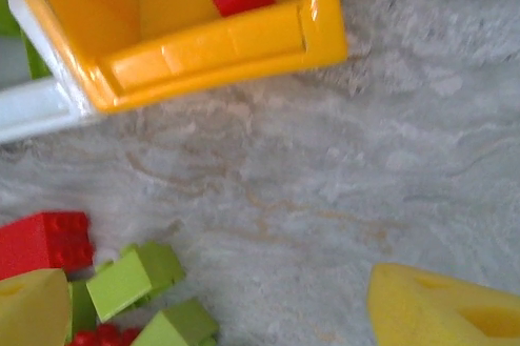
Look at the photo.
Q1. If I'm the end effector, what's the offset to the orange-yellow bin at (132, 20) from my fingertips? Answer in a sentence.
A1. To land the fingertips on the orange-yellow bin at (132, 20), translate the gripper 4.6 centimeters to the left, 3.0 centimeters up and 16.3 centimeters forward.

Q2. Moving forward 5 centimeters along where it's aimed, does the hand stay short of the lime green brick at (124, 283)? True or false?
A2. True.

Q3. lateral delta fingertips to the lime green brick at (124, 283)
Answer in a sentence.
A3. Measured sideways from the fingers, the position of the lime green brick at (124, 283) is 4.0 centimeters to the left.

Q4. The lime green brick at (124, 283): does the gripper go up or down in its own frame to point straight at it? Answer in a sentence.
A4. To aim directly at the lime green brick at (124, 283), the end effector must shift, in its own frame, down.

